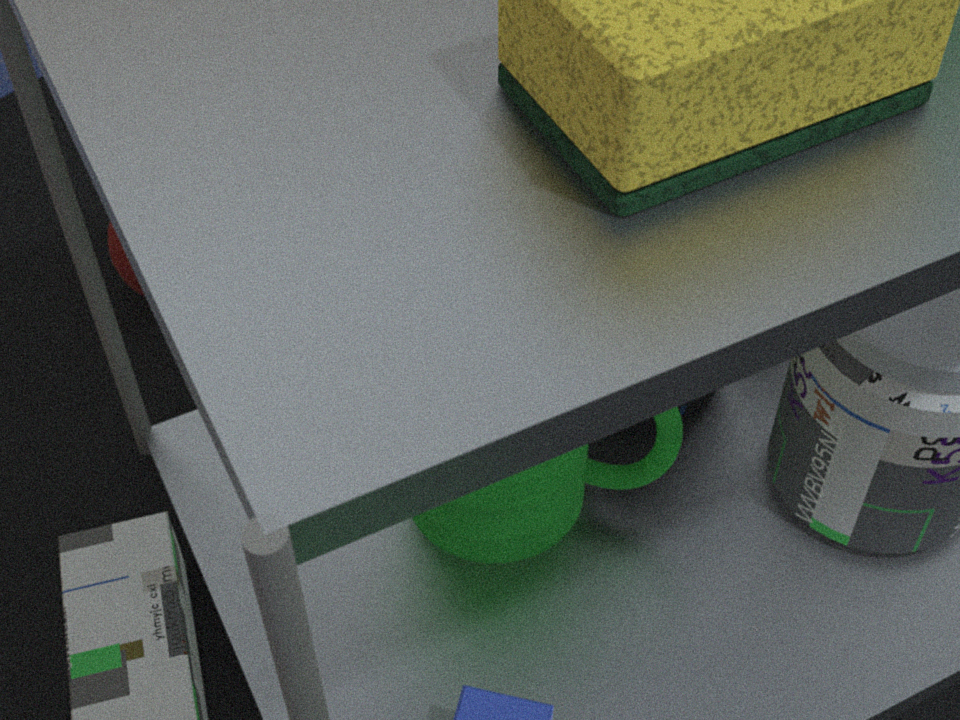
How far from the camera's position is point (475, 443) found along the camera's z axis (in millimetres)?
235

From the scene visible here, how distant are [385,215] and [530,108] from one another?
0.045 metres

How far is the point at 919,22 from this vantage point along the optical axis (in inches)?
10.91

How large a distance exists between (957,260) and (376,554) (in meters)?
0.316

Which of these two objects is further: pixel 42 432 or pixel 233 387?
pixel 42 432

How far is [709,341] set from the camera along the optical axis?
9.90 inches

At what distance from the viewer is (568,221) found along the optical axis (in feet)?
0.901

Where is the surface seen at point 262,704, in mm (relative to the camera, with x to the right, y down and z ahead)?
(-83, 132, 488)

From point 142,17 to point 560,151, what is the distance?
0.119m

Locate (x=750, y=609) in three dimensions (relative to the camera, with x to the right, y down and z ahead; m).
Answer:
(0.109, 0.101, 0.513)

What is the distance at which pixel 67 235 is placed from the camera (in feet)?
1.579

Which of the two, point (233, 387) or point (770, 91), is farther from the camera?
point (770, 91)

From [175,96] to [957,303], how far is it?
11.61 inches

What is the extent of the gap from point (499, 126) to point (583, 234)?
0.134ft

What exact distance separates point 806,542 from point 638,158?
0.313 m

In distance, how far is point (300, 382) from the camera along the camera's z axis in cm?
24.5

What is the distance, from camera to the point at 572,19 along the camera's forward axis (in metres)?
0.260

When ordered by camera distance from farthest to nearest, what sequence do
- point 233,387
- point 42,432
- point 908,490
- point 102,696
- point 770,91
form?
1. point 42,432
2. point 908,490
3. point 102,696
4. point 770,91
5. point 233,387

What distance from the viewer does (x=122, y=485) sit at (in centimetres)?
57.2

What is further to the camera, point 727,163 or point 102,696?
point 102,696

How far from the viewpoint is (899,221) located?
0.274m

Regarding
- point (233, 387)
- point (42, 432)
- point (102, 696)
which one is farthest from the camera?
point (42, 432)

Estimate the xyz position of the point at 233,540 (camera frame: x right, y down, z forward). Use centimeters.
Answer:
(-10.4, 7.6, 53.7)
